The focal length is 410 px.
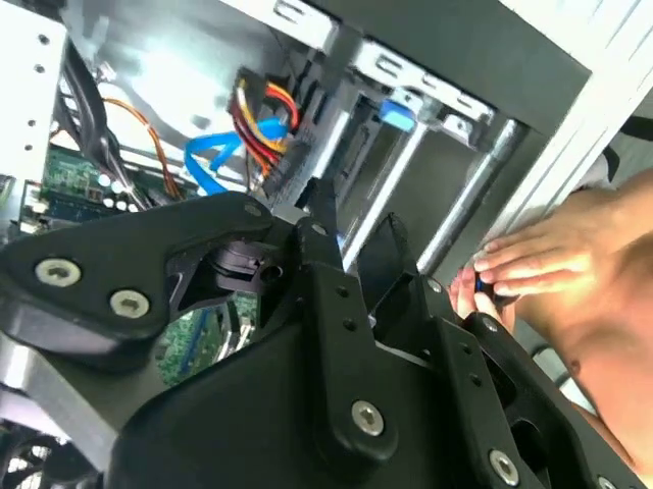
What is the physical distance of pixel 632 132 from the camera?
2.708ft

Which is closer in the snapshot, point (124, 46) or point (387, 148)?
point (387, 148)

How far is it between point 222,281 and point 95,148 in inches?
6.54

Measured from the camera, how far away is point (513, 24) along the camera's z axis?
0.174 meters

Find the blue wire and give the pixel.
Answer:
(194,163)

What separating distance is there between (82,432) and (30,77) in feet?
0.450

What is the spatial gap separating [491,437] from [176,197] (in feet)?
0.852

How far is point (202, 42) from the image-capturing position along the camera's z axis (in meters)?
0.293

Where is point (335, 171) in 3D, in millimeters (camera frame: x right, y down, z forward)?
(6, -37, 212)

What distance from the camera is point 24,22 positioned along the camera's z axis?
13.4cm

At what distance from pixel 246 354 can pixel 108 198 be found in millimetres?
287

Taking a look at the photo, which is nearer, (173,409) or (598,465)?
(173,409)

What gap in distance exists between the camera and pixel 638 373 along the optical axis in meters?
0.591

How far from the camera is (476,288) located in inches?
19.15

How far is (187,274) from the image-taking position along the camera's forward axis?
96 mm

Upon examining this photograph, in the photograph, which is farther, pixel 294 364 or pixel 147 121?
pixel 147 121

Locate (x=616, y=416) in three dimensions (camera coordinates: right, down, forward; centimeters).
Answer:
(45.4, 27.0, 62.2)

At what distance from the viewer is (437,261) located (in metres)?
0.240
